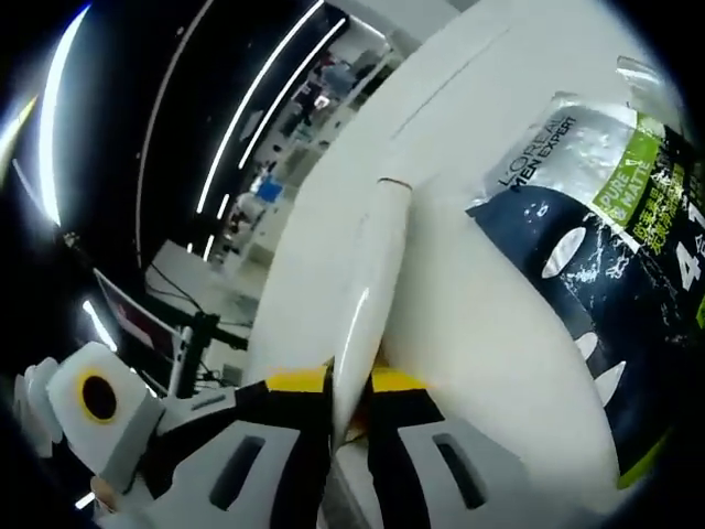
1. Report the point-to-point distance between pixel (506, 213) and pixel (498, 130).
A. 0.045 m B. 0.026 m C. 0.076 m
C.
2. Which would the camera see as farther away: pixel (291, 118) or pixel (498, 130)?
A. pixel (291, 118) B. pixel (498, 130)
A.
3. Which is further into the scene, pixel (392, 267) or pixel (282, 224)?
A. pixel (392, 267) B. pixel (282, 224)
B.
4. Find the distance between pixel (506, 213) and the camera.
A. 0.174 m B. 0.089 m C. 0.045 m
B.
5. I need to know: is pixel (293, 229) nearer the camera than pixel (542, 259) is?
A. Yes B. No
B.
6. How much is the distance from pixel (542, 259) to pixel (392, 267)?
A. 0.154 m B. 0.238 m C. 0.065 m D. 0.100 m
C.
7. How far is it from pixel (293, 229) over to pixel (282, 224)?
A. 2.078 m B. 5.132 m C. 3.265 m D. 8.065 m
A.
